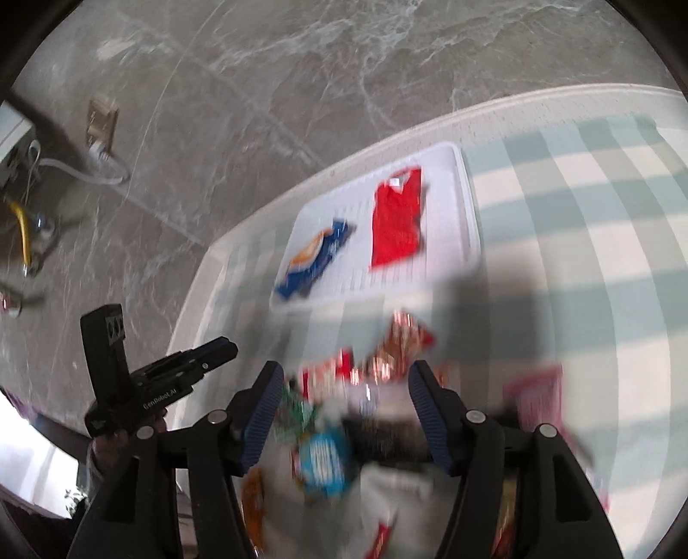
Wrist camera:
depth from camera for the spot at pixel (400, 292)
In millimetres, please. It's roughly 263 mm from the lens.
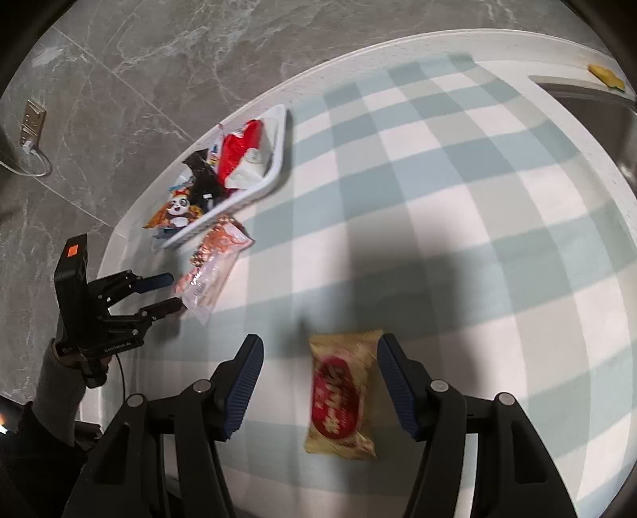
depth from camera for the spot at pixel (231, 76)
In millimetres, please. It's roughly 274 mm from the lens.
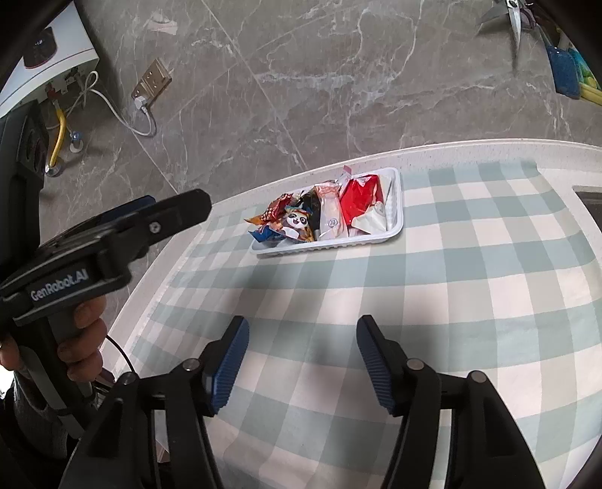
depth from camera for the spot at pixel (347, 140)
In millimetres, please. It's roughly 412 mm from the lens.
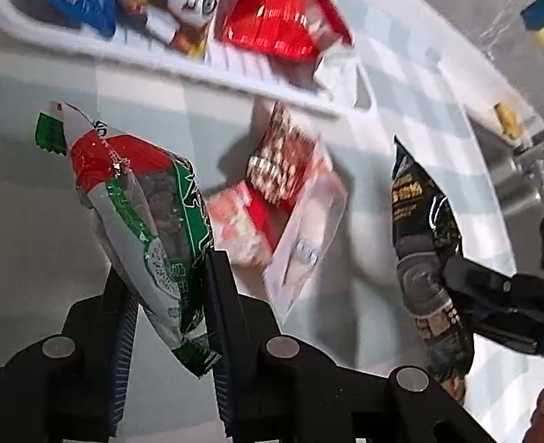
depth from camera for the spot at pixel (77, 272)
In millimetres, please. It's roughly 160 mm from the lens.
